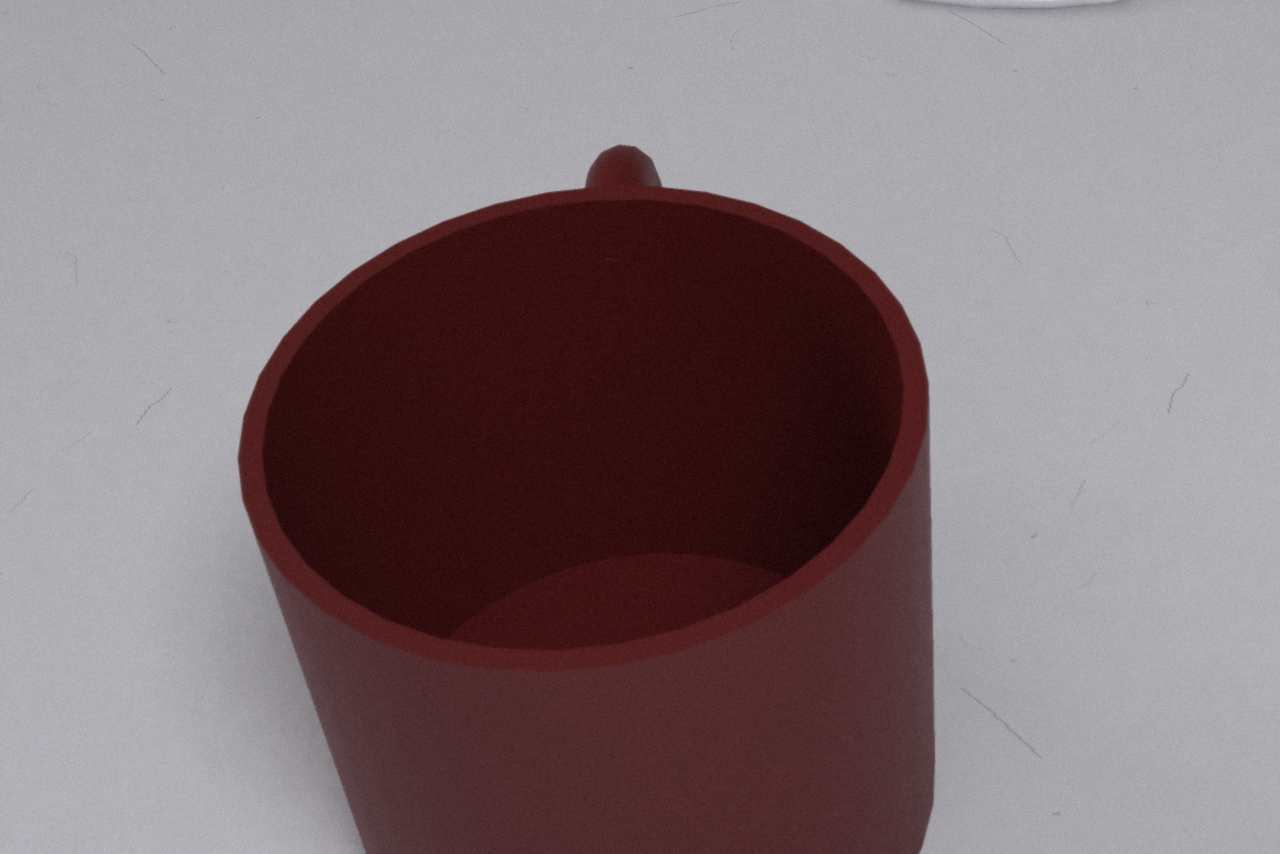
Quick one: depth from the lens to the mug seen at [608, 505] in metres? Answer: 0.326 metres
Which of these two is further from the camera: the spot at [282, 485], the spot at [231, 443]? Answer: the spot at [231, 443]
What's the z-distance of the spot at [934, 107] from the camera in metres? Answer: 0.417 metres
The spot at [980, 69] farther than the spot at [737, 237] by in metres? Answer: 0.143 metres
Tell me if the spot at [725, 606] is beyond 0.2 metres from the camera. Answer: yes
